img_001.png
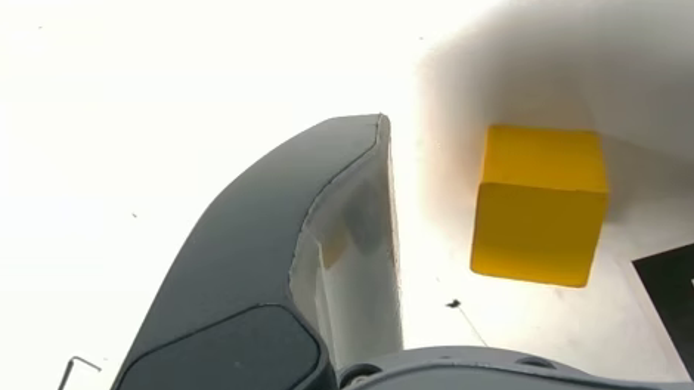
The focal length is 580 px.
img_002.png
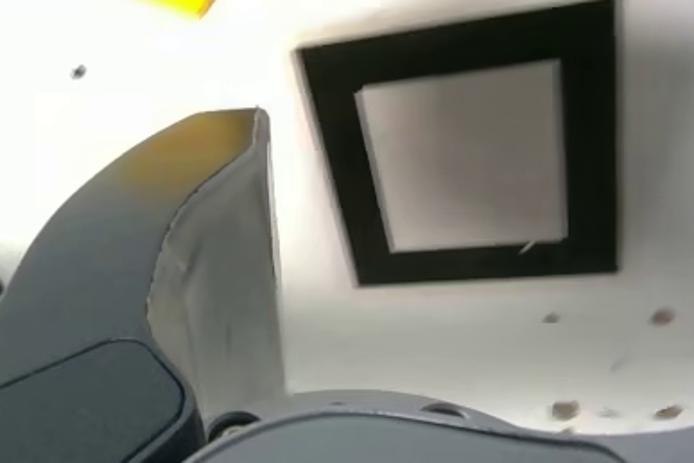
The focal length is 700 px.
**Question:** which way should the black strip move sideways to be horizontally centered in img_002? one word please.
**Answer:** left

